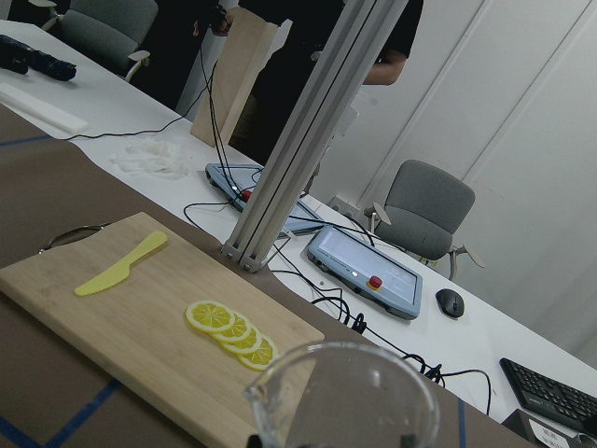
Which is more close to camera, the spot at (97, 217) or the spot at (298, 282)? the spot at (97, 217)
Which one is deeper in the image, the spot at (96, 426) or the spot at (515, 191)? the spot at (515, 191)
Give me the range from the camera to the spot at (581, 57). 205.7 cm
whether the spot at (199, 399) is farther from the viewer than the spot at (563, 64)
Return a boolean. false
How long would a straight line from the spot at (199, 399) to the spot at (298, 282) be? 50.4 cm
